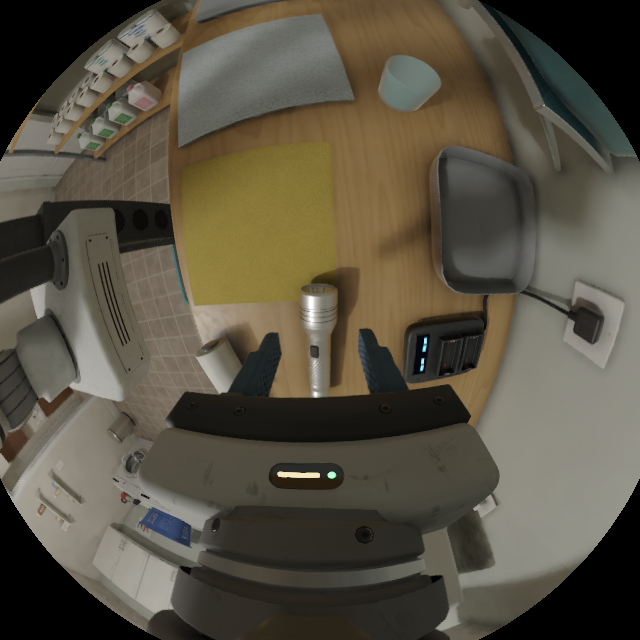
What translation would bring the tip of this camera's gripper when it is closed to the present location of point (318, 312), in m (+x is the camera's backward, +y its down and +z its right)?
(-0.067, -0.025, -0.001)

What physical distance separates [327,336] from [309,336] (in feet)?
0.070

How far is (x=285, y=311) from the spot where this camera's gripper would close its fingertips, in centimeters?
12.5

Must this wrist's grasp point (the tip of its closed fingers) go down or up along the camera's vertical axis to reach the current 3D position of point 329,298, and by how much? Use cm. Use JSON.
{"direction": "up", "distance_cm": 3.9}

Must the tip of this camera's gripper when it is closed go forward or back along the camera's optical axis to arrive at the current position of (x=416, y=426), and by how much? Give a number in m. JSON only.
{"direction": "back", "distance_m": 0.106}

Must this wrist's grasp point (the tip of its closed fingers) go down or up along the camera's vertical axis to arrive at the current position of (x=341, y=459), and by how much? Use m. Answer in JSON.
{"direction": "down", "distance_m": 0.020}

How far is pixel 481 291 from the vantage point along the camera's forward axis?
22.9cm

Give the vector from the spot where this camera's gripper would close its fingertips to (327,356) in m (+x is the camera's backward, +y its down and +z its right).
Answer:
(-0.104, 0.029, 0.010)

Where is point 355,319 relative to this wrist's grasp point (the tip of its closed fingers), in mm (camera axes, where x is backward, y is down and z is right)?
(-116, -17, 47)

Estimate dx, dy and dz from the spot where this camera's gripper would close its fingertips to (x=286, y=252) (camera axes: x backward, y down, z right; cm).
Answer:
(-8.4, -9.7, -3.9)

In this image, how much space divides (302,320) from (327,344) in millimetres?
44

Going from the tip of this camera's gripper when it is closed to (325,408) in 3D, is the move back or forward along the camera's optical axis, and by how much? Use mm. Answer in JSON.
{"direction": "back", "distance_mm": 94}

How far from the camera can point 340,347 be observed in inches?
11.61

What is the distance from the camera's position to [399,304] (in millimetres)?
270

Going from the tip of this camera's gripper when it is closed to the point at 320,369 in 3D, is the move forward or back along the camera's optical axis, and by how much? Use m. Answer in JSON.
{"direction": "forward", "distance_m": 0.108}

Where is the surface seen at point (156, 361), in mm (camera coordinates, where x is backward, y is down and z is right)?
(-1389, 340, -1340)

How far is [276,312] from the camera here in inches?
10.90

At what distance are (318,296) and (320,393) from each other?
14.5 cm

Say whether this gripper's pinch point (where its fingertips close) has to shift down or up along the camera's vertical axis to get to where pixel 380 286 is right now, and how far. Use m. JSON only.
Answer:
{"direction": "up", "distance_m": 0.059}

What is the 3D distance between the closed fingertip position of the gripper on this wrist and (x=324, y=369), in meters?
0.120
